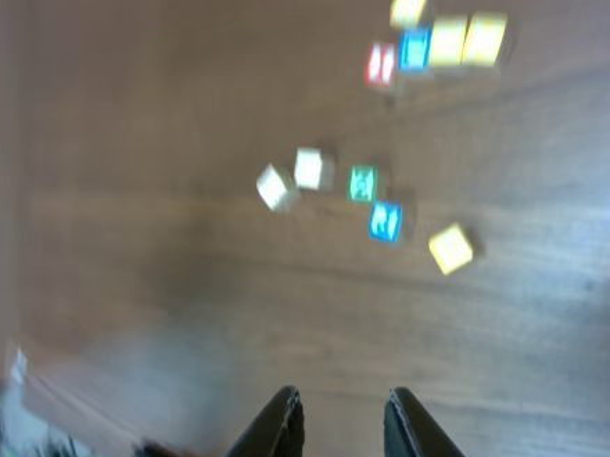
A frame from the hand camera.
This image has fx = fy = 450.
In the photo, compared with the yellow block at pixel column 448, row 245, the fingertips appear lower.
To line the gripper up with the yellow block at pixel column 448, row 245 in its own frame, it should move 9.0 cm right and 9.0 cm down.
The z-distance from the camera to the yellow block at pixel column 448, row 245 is 38.8 cm.
